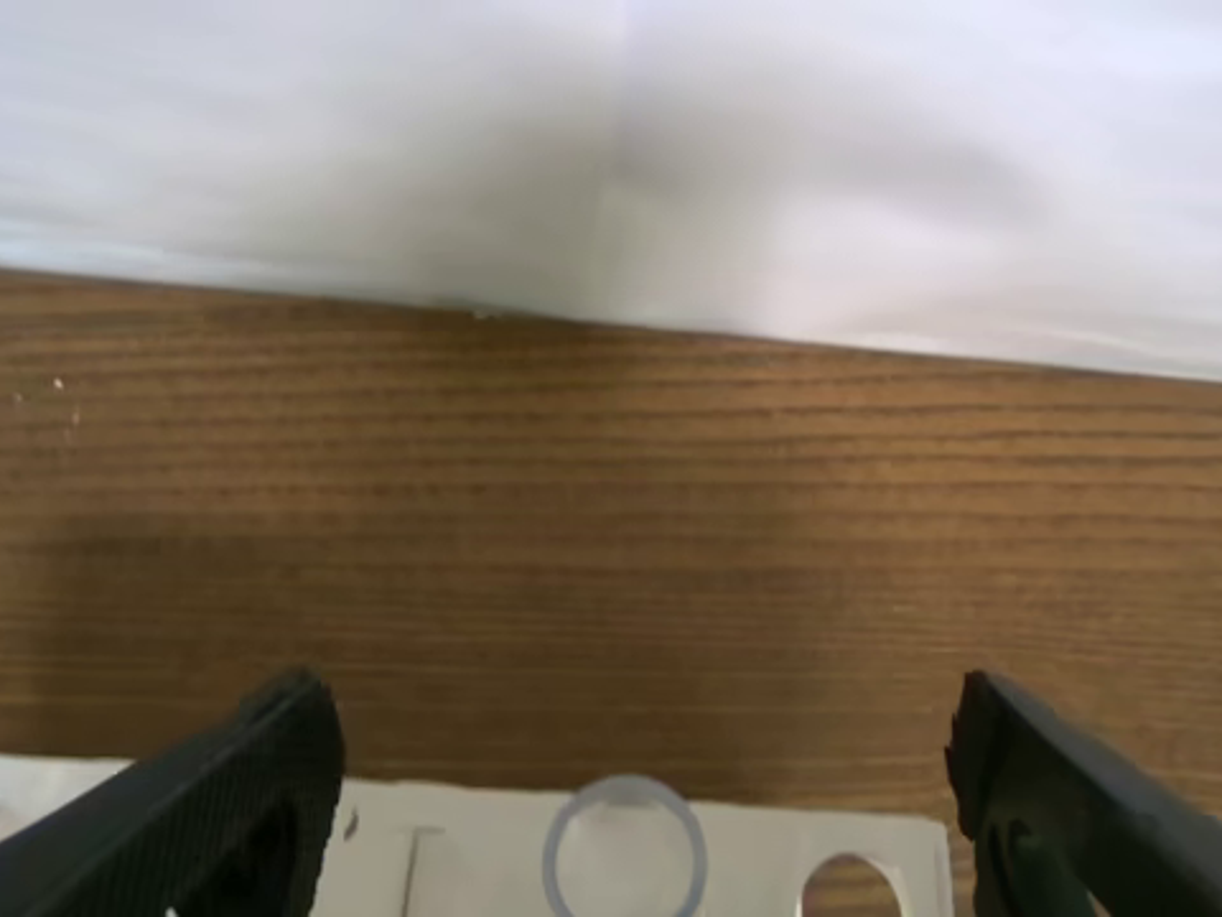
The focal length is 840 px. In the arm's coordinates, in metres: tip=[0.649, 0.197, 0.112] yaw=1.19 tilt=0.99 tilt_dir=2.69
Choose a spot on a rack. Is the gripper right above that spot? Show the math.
Rack: pixel (472, 854)
Where the gripper would land: (589, 816)
Gap right in the picture ≈ -0.025 m
Gap up in the picture ≈ -0.009 m
Picture right, in the arm's axes = (cos(yaw), sin(yaw)) = (cos(1.19), sin(1.19)) = (0.372, 0.928)
Picture up, in the arm's axes = (-sin(yaw), cos(yaw)) = (-0.928, 0.372)
Move = gap right * picture right + gap up * picture up = -0.025 * (0.372, 0.928) + (-0.009) * (-0.928, 0.372) = (-0.001, -0.027) m
New position = tip + move = (0.649, 0.197) + (-0.001, -0.027) = (0.648, 0.170) m
Length of the move = sqrt((-0.001)^2 + (-0.027)^2) = 0.027 m
Lined up (within 0.02 m)? 0.027 >= 0.02, so no
